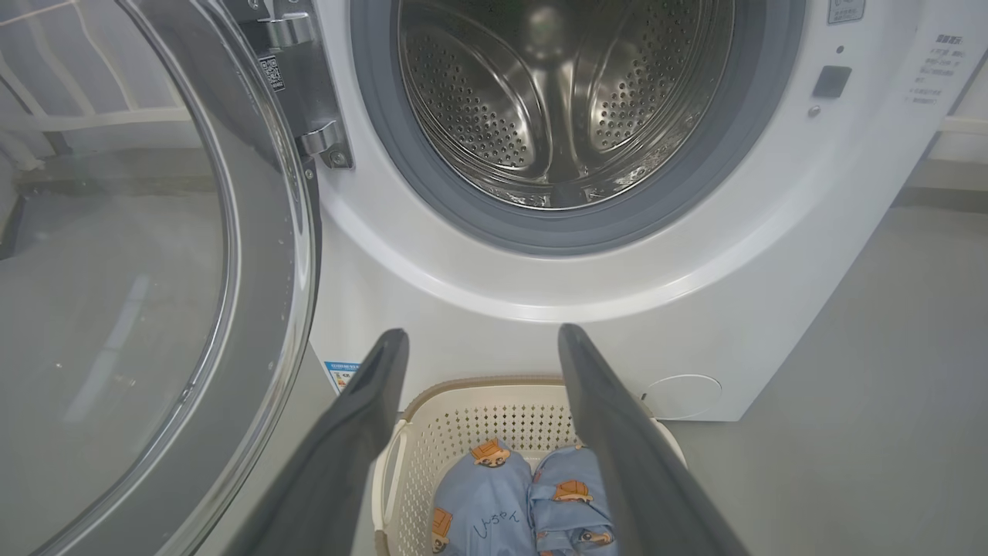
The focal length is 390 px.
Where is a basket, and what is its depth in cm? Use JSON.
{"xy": [465, 411], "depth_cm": 48.9}
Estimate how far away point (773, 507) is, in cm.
46.2
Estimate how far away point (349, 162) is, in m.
0.33
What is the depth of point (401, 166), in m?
0.34
